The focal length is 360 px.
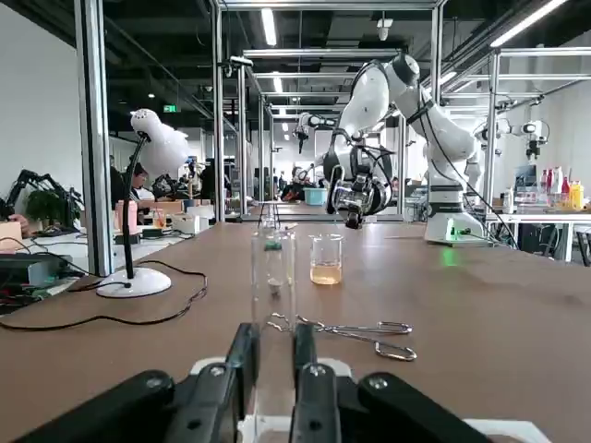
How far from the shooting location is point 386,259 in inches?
39.38

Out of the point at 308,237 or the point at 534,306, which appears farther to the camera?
the point at 308,237

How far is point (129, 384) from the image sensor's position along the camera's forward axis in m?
0.103

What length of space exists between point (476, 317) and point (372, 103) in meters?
0.691

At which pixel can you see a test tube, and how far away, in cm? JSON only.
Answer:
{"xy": [274, 263], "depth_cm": 14.0}

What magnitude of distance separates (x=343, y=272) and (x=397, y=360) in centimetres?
43.4

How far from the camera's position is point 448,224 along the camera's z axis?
4.090 ft

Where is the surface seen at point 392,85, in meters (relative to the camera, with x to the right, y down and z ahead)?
(0.299, -0.441, 1.113)

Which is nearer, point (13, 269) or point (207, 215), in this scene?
point (13, 269)

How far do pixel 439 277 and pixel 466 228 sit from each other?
0.541 metres

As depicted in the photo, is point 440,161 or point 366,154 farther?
point 440,161

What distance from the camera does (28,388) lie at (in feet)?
1.189

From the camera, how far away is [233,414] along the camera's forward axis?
4.24 inches

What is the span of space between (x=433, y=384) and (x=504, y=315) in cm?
27.5

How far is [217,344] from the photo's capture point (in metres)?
0.466

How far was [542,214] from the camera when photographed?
8.719 feet

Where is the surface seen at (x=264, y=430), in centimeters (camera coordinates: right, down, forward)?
(-1.3, 8.1, 14.2)

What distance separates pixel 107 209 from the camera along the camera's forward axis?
0.800 meters
